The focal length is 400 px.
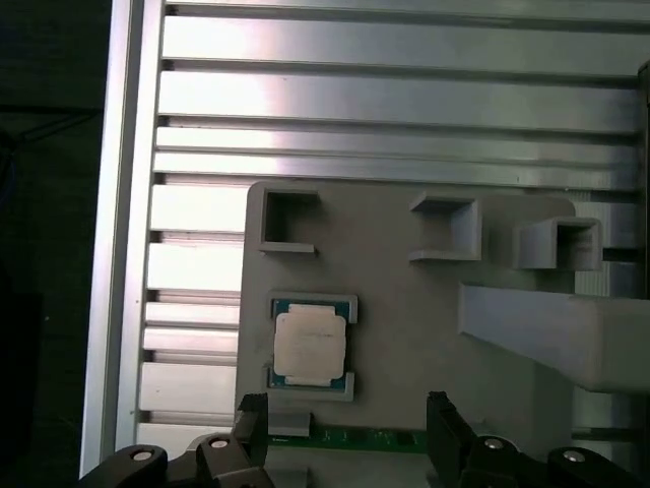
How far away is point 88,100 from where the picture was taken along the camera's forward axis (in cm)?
115.0

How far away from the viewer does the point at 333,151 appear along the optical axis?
0.276 metres

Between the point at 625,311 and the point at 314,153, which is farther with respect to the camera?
the point at 314,153

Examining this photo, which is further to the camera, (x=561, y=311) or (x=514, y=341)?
(x=514, y=341)

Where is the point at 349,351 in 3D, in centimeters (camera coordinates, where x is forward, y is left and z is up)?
(26.0, -1.7, -6.6)

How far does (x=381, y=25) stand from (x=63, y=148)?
1167 millimetres

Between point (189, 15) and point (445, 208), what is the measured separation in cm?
22.3

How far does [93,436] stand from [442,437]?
0.243 m

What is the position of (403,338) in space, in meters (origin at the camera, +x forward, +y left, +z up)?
(0.261, -0.052, -0.058)

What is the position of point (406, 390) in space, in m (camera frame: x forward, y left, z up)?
(0.259, -0.054, -0.092)

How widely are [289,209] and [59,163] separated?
1.156 metres

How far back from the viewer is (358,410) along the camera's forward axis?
0.258m

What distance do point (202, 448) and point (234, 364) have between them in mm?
170

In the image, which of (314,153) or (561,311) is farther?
(314,153)

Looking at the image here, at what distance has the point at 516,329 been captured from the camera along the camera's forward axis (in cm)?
18.4

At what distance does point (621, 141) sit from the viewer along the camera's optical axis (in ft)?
0.906

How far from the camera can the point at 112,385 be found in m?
0.267

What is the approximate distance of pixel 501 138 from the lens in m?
0.277

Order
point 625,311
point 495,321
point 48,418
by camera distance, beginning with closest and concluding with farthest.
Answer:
point 625,311
point 495,321
point 48,418

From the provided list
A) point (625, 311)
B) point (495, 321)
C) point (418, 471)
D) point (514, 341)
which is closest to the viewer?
point (625, 311)

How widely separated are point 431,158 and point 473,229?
71mm

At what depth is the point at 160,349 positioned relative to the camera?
268mm

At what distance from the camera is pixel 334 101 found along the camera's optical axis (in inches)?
10.92
